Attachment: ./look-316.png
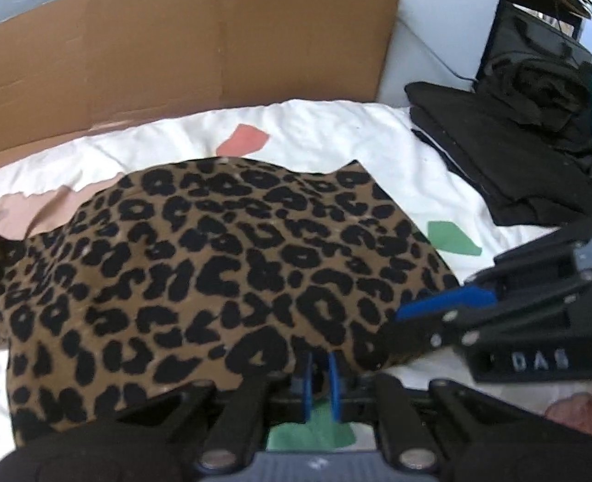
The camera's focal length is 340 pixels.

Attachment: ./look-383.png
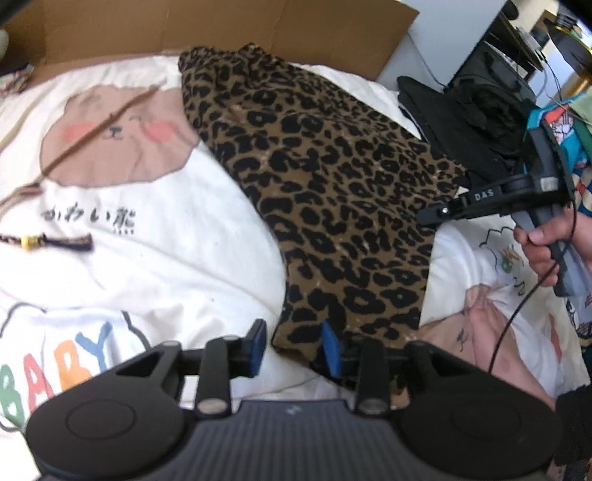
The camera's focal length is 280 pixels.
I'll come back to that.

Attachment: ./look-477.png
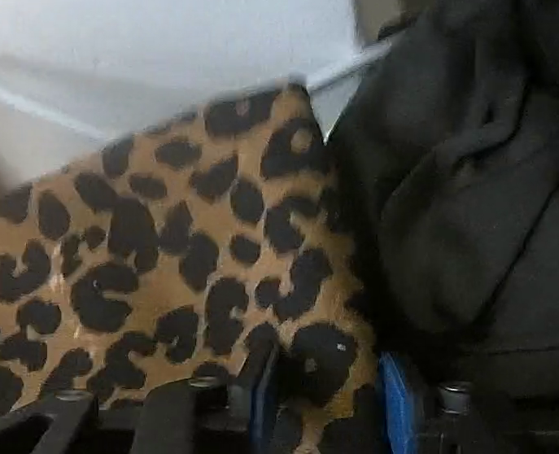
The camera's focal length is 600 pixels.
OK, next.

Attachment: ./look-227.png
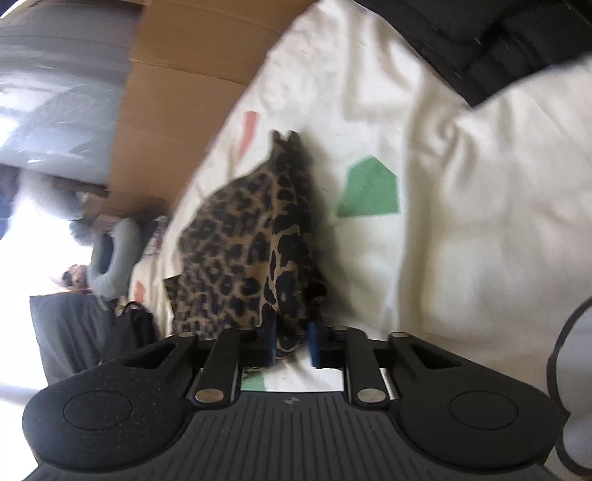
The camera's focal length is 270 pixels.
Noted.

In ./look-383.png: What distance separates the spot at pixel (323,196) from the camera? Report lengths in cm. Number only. 24.2
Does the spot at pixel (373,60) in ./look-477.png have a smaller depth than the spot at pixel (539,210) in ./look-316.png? Yes
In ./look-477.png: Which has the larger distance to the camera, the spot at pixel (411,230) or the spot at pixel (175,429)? spot at pixel (411,230)
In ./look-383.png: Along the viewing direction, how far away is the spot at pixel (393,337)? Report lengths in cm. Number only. 18.5
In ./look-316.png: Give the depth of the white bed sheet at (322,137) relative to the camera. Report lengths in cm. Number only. 40.1
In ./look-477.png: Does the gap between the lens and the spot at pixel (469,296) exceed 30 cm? No
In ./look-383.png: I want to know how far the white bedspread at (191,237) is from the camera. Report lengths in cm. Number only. 20.6
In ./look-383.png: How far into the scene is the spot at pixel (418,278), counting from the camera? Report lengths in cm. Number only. 22.8
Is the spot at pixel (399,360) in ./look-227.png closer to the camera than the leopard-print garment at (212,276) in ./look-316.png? Yes
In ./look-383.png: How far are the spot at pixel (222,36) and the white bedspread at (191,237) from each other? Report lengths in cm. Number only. 44.0
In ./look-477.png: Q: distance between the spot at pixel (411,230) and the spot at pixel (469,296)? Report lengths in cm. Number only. 3.0
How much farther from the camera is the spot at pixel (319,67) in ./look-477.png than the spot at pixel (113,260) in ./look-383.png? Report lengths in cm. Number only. 6.8
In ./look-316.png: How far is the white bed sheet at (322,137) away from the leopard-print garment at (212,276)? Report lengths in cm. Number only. 26.3
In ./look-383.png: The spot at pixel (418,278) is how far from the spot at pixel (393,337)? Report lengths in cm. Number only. 6.9
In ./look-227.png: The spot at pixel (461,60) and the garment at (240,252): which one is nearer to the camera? spot at pixel (461,60)
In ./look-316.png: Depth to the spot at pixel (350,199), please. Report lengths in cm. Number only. 29.1
